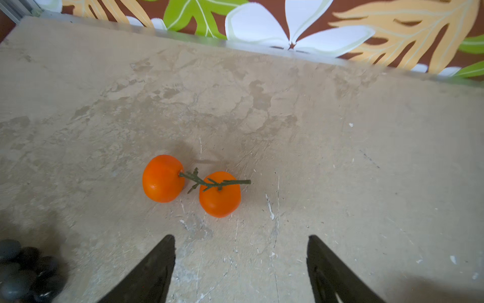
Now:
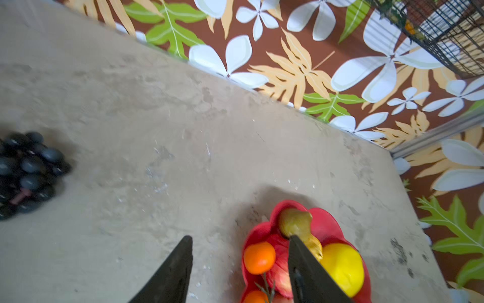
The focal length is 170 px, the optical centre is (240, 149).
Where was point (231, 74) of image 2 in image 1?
[296, 42]
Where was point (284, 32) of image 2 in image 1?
out of view
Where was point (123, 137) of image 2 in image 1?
[135, 208]
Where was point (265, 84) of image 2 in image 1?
[366, 42]
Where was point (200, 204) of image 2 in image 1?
out of view
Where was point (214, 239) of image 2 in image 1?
out of view
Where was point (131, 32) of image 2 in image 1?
[147, 22]
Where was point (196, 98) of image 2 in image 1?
[241, 107]
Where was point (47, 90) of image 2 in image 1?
[45, 148]
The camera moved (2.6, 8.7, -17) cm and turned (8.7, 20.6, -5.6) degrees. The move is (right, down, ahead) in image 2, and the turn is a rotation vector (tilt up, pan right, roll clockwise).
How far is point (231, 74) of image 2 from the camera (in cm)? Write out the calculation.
Match in image 1: (296, 42)
Lens distortion: small, but non-square pixels can throw off triangulation
Depth by eye: about 49.6 cm
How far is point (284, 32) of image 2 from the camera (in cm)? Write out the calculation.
Match in image 1: out of view, so can't triangulate
Depth by eye: about 39.9 cm
